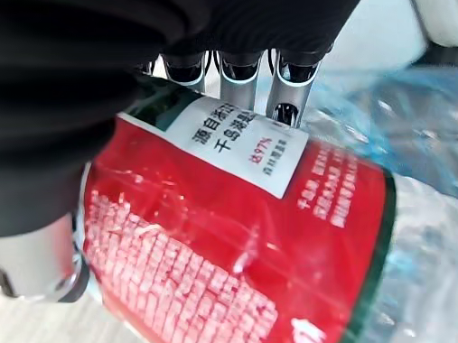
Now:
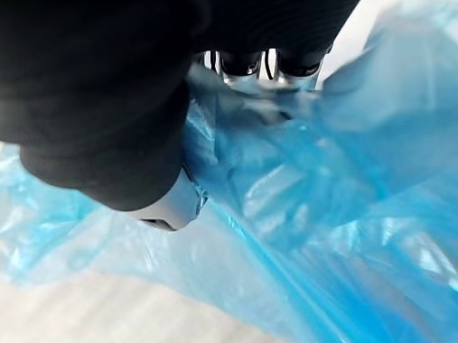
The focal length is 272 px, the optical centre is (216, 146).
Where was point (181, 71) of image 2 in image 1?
on the gripper
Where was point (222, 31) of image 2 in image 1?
on the gripper
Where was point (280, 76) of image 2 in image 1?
moved
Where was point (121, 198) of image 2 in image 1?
on the gripper
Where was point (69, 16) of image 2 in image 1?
on the gripper
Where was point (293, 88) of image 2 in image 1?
moved
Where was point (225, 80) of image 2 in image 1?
moved
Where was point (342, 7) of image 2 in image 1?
on the gripper
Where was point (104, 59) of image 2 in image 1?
on the gripper
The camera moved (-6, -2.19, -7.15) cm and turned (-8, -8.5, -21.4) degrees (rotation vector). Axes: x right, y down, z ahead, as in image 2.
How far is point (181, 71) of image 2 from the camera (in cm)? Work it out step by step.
Same point in image 1: it moves with the camera, so can't triangulate
Depth ≈ 6.8 cm
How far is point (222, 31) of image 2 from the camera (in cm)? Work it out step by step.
Same point in image 1: it moves with the camera, so can't triangulate
Depth ≈ 8.5 cm
